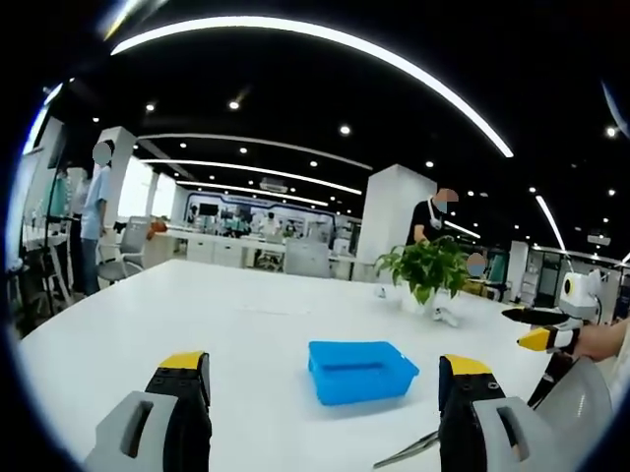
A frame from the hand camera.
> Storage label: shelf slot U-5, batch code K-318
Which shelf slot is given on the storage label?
The label gives shelf slot U-5.
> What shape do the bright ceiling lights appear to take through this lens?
They appear as long, curved strips of white light.
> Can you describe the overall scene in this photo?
This is a wide-angle view across a white table in a large open office or lab with a dark ceiling. A blue plastic container and a leafy green plant are on the table, and yellow-tipped gripper fingers show at the bottom. People, chairs and white pillars can be seen in the background.
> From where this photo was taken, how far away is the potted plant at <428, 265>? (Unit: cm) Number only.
67.7
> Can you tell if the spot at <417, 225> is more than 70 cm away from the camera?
Yes.
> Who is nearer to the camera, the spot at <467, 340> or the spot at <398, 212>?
spot at <467, 340>
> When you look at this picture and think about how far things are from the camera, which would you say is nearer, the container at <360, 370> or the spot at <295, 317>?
container at <360, 370>
